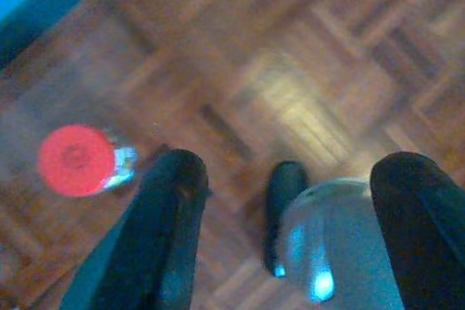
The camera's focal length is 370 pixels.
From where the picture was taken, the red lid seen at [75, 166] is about forty-nine centimetres away.
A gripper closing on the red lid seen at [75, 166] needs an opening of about ten centimetres.
